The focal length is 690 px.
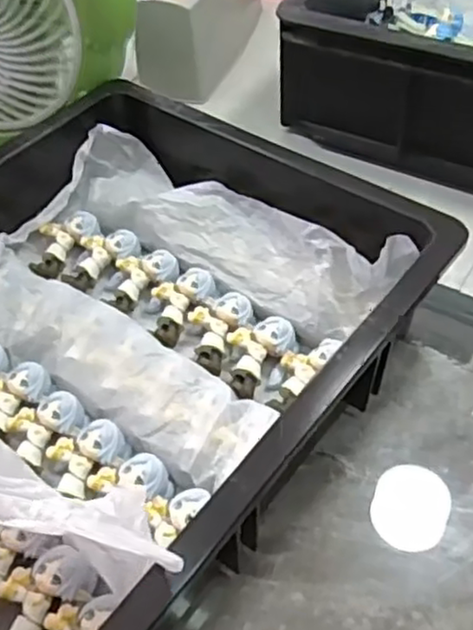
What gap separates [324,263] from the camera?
44.1cm

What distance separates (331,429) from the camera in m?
0.427

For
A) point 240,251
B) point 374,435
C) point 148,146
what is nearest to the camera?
point 374,435

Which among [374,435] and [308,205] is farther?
[308,205]

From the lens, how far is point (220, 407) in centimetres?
40.3

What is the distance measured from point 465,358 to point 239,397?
161mm

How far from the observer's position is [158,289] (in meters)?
0.473

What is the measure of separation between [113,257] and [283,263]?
0.127m

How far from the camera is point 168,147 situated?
1.779ft

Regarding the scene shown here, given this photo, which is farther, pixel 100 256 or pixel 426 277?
pixel 100 256

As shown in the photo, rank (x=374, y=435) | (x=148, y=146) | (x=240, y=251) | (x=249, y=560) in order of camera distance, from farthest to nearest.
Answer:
(x=148, y=146) > (x=240, y=251) > (x=374, y=435) > (x=249, y=560)

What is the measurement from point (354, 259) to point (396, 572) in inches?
7.21

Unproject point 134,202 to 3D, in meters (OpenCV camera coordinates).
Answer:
(-0.076, -0.084, 0.507)

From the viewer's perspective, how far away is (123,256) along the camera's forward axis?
19.39 inches

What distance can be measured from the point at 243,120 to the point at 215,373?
12.16 inches

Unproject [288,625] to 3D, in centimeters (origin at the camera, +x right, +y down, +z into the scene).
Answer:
(2.6, 15.9, 35.9)

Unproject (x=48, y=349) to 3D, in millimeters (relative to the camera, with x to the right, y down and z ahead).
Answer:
(-122, 22, 443)

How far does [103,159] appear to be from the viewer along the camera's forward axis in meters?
0.533

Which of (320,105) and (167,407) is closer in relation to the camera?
(167,407)

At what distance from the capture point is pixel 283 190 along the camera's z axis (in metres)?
0.517

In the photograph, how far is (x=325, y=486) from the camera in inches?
16.05

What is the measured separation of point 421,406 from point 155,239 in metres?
0.219

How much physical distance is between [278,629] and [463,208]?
357 mm
